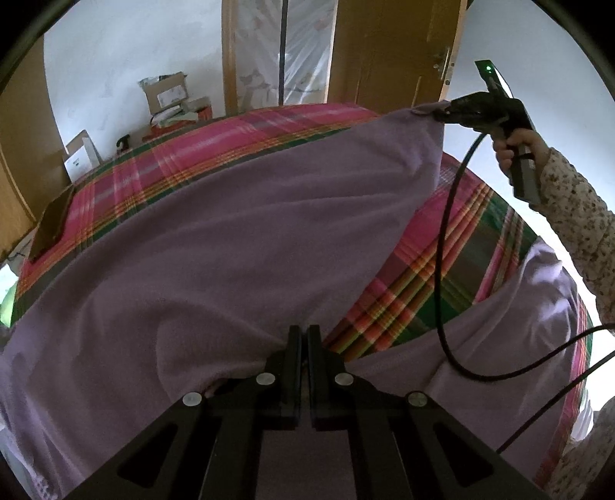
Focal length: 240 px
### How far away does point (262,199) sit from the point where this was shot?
0.199 m

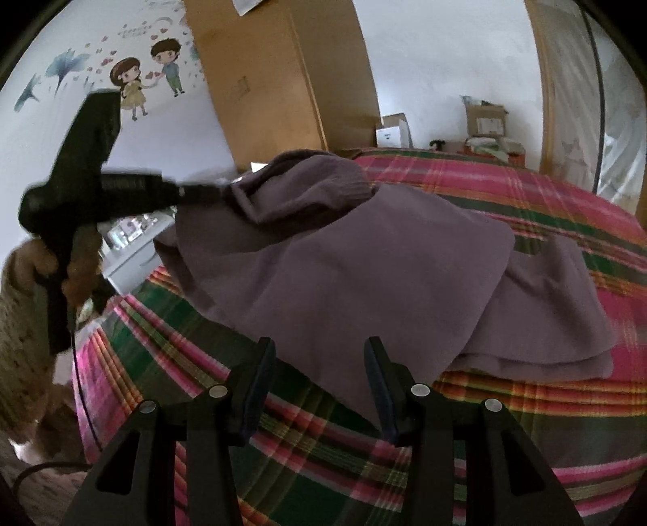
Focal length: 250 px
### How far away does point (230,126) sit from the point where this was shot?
1.271 m

